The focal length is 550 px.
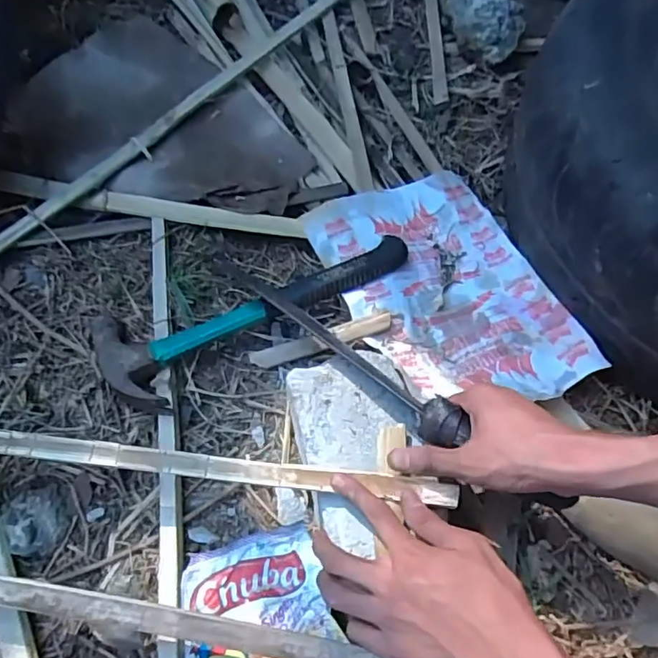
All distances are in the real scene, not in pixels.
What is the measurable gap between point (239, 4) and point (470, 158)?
0.391 m

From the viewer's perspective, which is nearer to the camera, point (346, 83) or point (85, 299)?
point (85, 299)

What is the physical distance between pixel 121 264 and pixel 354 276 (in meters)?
0.264

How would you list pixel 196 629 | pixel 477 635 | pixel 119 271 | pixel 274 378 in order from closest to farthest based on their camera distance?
pixel 477 635, pixel 196 629, pixel 274 378, pixel 119 271

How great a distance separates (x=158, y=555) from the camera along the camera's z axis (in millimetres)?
448

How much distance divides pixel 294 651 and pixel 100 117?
2.218 feet

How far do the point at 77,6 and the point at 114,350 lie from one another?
576 mm

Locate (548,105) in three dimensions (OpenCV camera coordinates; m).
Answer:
(0.209, -0.210, 0.540)

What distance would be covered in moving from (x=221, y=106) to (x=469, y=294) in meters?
0.403

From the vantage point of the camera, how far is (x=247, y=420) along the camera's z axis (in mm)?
528

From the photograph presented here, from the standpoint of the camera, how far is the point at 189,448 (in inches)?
20.04

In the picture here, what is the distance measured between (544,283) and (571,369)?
0.098 m

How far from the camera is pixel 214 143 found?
0.719 m

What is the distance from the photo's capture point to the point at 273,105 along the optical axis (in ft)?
2.510

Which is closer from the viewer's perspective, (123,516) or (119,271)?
(123,516)

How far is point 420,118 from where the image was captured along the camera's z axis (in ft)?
2.478

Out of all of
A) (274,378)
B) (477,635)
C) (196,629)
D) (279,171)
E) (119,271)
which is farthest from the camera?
(279,171)

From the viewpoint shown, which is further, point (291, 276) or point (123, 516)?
point (291, 276)

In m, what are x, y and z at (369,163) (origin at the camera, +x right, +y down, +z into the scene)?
(0.050, -0.200, 0.696)

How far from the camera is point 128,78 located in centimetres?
76.4

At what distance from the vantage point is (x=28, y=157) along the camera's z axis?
0.706 meters

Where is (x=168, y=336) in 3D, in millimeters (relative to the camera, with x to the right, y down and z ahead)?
(-159, 10, 549)

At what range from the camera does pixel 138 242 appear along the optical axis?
0.649m
